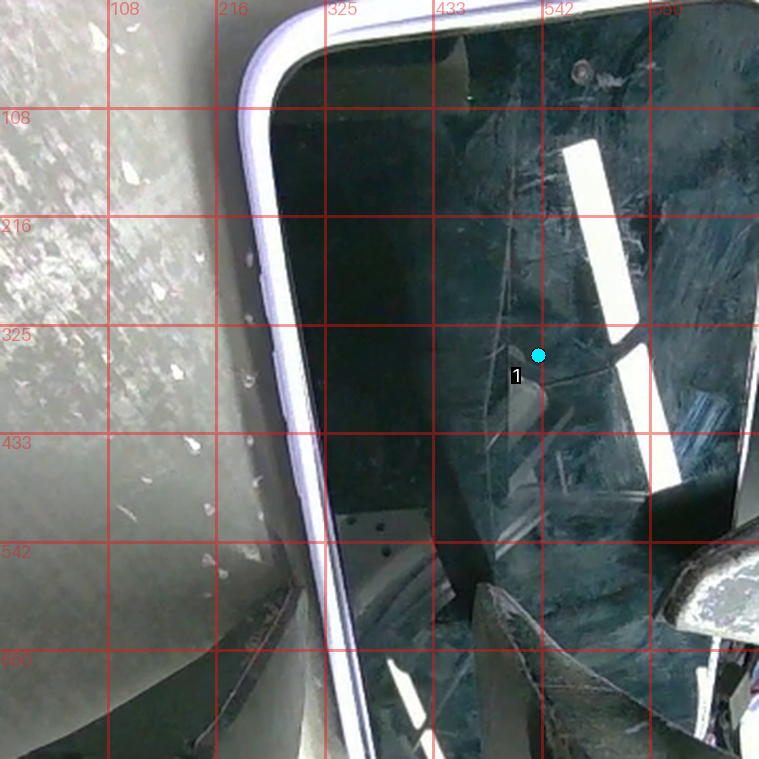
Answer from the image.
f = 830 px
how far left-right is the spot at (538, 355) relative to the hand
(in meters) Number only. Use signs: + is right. +0.025
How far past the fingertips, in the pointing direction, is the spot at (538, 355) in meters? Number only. 0.027
